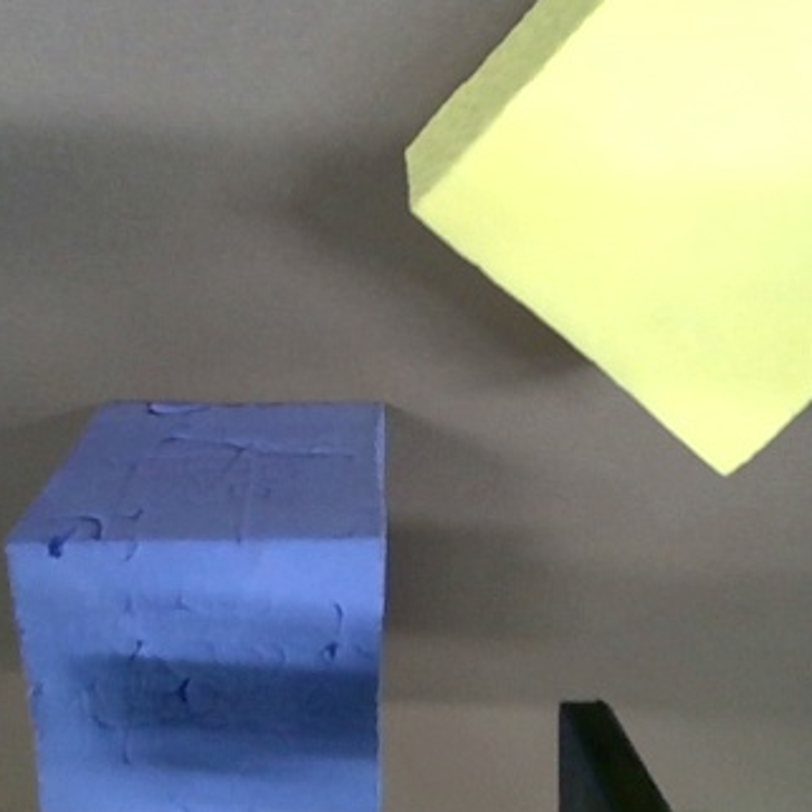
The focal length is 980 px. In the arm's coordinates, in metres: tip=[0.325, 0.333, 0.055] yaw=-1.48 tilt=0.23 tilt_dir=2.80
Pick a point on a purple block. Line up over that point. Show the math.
Purple block: pixel (206, 610)
Spot straight below the gripper: (273, 717)
Offset right in the picture ≈ -0.009 m
Offset up in the picture ≈ 0.024 m
Picture right, in the arm's axes = (cos(yaw), sin(yaw)) = (cos(-1.48), sin(-1.48)) = (0.091, -0.996)
Picture up, in the arm's axes = (-sin(yaw), cos(yaw)) = (0.996, 0.091)
Move = offset right × picture right + offset up × picture up = -0.009 × (0.091, -0.996) + 0.024 × (0.996, 0.091) = (0.023, 0.011) m
Goal = tip + move = (0.325, 0.333) + (0.023, 0.011) = (0.348, 0.344) m
Length of the move = √(0.023² + 0.011²) = 0.025 m
Lined up before moving (within 0.02 m)? 0.025 ≥ 0.02, so no
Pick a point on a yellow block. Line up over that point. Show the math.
Yellow block: pixel (737, 168)
Spot straight below the gripper: (273, 717)
Offset right in the picture ≈ 0.066 m
Offset up in the picture ≈ 0.091 m
Picture right, in the arm's axes = (cos(yaw), sin(yaw)) = (cos(-1.48), sin(-1.48)) = (0.091, -0.996)
Picture up, in the arm's axes = (-sin(yaw), cos(yaw)) = (0.996, 0.091)
Move = offset right × picture right + offset up × picture up = 0.066 × (0.091, -0.996) + 0.091 × (0.996, 0.091) = (0.097, -0.057) m
Goal = tip + move = (0.325, 0.333) + (0.097, -0.057) = (0.422, 0.276) m
Length of the move = √(0.097² + (-0.057)²) = 0.113 m
Lined up before moving (within 0.02 m)? 0.113 ≥ 0.02, so no
